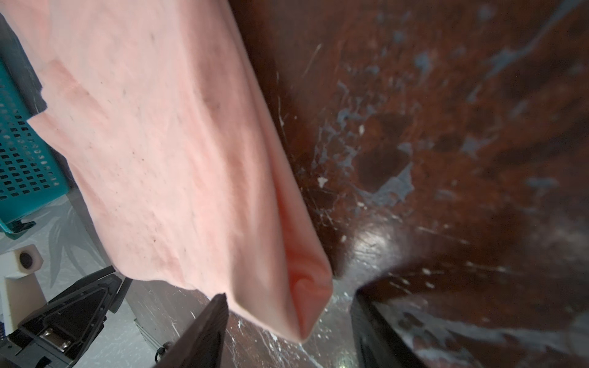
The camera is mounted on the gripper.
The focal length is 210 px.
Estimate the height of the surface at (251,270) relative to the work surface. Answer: 0.028 meters
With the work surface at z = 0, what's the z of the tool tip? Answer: 0.019 meters
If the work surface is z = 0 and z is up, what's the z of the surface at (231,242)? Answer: 0.028 meters
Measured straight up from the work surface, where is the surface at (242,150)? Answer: 0.020 meters
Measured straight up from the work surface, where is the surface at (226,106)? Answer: 0.020 meters
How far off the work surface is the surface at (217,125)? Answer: 0.023 meters
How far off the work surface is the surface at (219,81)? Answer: 0.020 meters
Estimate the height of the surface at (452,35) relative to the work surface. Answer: 0.000 meters
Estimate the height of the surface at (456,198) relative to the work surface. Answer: 0.000 meters
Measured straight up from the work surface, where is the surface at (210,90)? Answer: 0.022 meters
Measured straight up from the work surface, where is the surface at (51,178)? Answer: 0.021 meters
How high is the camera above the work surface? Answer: 0.070 meters
